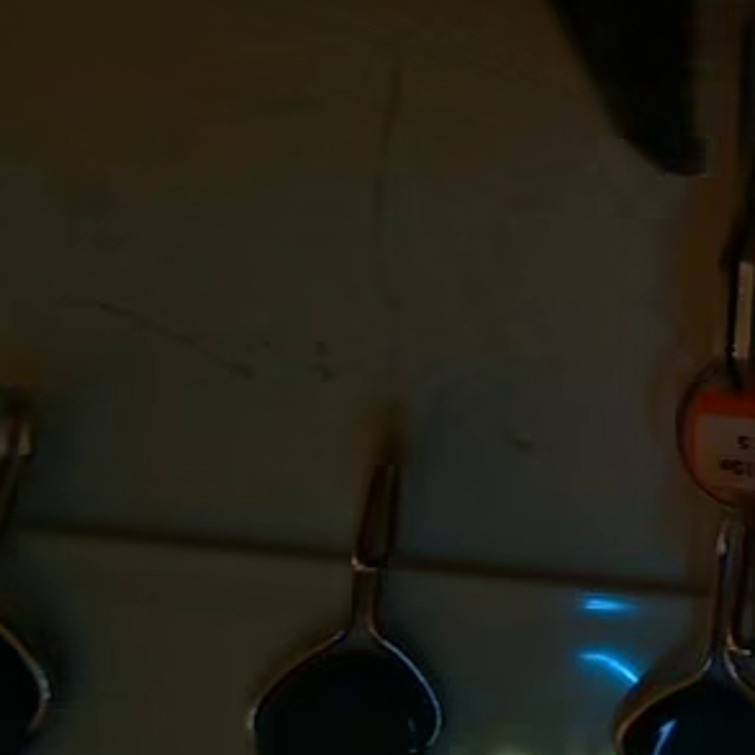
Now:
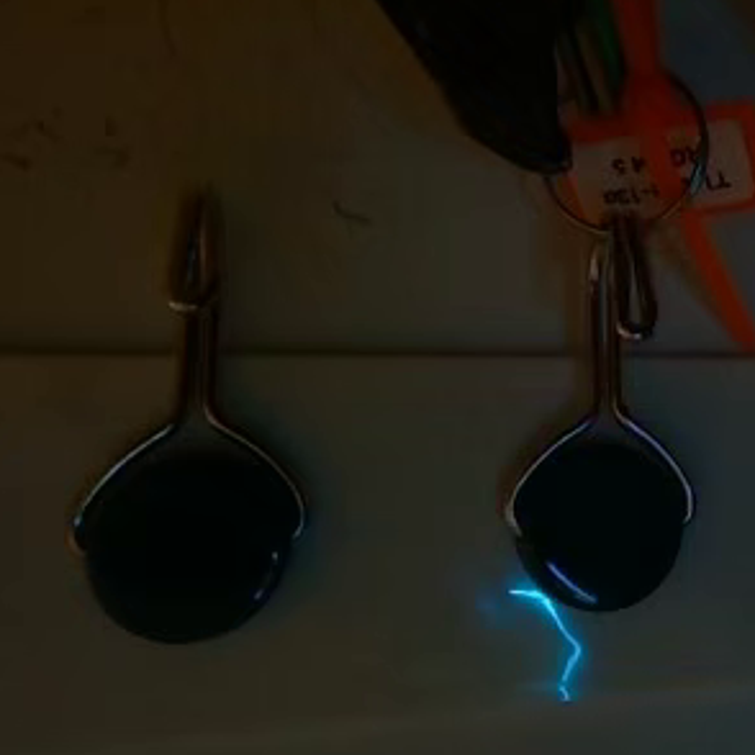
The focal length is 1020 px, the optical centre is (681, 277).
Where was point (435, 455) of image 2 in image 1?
[567, 680]
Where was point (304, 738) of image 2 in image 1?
out of view
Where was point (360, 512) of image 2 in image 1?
[494, 723]
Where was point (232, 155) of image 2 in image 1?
[422, 383]
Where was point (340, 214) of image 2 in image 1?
[510, 447]
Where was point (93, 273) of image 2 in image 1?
[291, 478]
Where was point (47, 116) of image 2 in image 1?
[270, 333]
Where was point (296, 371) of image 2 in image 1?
[454, 587]
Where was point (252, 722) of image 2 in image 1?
out of view
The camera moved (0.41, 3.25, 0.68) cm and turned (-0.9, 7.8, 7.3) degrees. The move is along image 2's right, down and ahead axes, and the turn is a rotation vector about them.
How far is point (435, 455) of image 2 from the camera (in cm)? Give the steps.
Match in image 1: (567, 680)
Lens distortion: small
With the camera's turn undone = (567, 680) rotated by (0.9, -7.8, -7.3) degrees = (478, 690)
Parallax in y = 690 − 455 = 235 px
Pixels from centre = 690 − 277 = 413 px
Depth = (focal length × move down − pixels from centre × move ahead) ÷ parallax = (1020 × 3.25 − 413 × 0.68) ÷ 235 = (3315 − 280.84) ÷ 235 = 3034.16 ÷ 235 = 12.9 cm
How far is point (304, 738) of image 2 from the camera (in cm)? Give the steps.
Match in image 1: out of view, so can't triangulate
Depth by eye ≈ 12.3 cm
